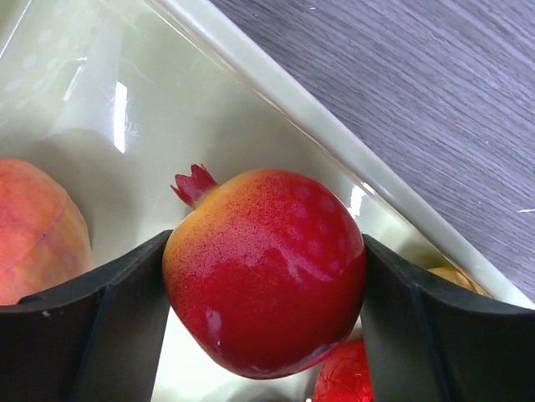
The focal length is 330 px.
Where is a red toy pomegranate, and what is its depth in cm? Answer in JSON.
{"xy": [267, 268], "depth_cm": 9.5}
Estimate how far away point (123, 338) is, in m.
0.071
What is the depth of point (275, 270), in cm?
9.5
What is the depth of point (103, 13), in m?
0.126
